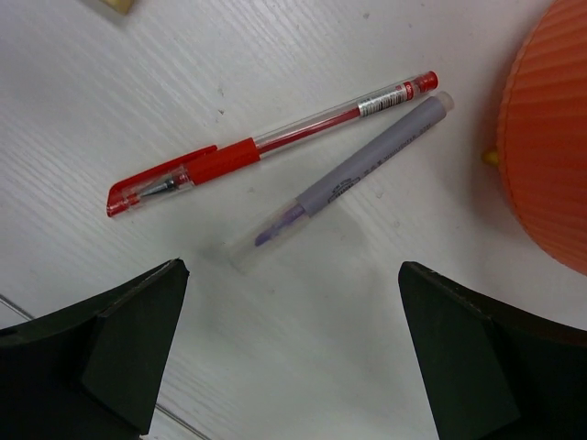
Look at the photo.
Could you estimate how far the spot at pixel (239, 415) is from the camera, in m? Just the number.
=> 0.182
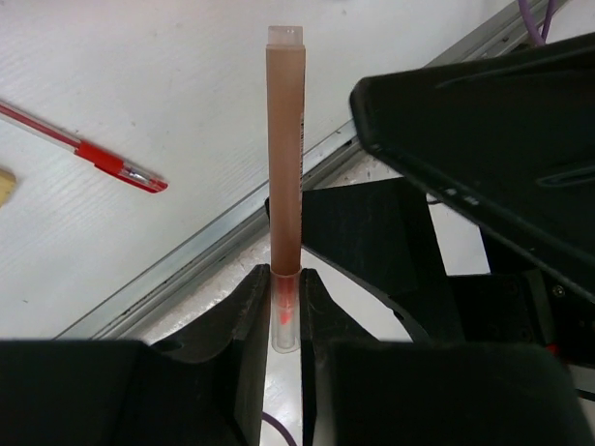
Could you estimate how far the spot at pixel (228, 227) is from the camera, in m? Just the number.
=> 0.352
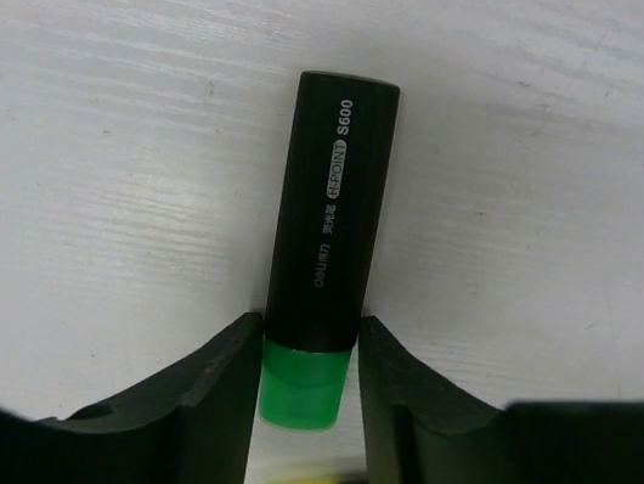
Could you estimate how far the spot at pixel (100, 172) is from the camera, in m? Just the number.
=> 0.128
